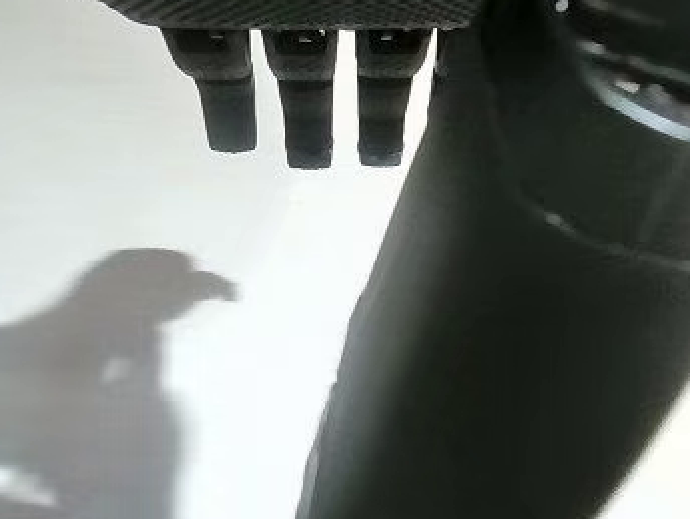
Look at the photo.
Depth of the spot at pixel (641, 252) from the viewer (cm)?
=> 5 cm
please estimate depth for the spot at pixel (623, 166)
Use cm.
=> 5 cm
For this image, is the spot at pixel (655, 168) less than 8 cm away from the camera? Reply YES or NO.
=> YES
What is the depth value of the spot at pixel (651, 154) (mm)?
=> 49 mm
